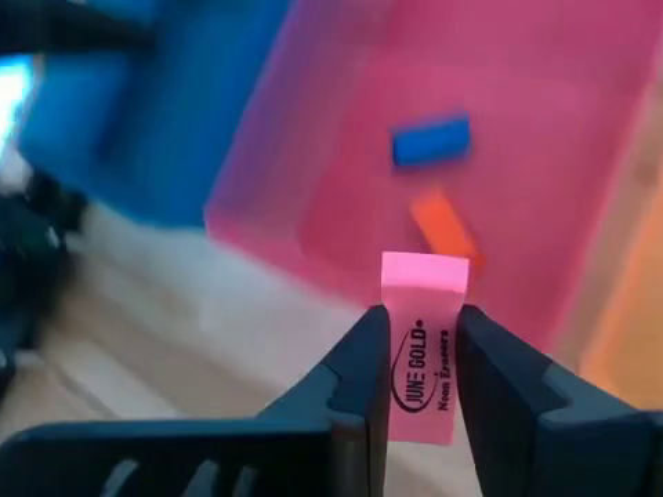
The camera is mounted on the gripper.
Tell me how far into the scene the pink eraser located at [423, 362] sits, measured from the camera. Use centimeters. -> Its depth is about 10.0 centimeters.
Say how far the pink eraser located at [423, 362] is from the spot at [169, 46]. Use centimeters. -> Looks like 41.7 centimeters.
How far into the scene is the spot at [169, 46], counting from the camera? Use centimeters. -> It's roughly 42.1 centimeters from the lens.
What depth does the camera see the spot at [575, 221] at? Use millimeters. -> About 216 millimeters.
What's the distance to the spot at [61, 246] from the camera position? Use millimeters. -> The spot at [61, 246] sits about 425 millimeters away.
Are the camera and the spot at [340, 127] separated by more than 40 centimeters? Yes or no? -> no
